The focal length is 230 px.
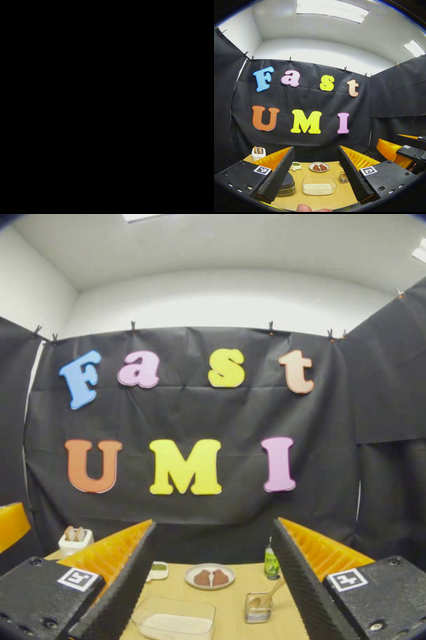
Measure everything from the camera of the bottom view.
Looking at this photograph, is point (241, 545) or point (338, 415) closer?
point (241, 545)

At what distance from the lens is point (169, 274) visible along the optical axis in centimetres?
171.4

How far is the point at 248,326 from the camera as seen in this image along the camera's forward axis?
4.232 ft

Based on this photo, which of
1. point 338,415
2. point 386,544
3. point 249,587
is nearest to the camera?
point 249,587

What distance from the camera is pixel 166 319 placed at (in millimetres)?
1530

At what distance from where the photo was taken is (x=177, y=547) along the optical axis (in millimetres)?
942

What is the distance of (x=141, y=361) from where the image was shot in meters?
1.124

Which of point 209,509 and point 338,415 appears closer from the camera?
point 209,509

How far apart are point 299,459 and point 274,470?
15.1 cm

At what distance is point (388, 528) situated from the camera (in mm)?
716

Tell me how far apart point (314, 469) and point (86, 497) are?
3.834 feet

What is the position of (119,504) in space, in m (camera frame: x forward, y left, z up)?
(0.971, 0.458, -0.423)

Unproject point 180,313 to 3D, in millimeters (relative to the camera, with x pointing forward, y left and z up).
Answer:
(1552, 254, 1010)

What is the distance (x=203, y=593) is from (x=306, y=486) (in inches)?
29.76

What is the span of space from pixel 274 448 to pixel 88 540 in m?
0.978

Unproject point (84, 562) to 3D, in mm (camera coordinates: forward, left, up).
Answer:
(76, 63, -73)

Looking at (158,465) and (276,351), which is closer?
(158,465)

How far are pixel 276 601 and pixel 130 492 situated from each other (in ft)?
2.745

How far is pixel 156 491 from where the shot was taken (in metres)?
1.017

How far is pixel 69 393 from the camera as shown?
0.989 meters

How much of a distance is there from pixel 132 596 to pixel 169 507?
0.998 meters

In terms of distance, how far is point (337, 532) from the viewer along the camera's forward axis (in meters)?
0.952

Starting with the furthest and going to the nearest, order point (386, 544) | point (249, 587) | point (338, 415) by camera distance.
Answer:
point (338, 415), point (386, 544), point (249, 587)
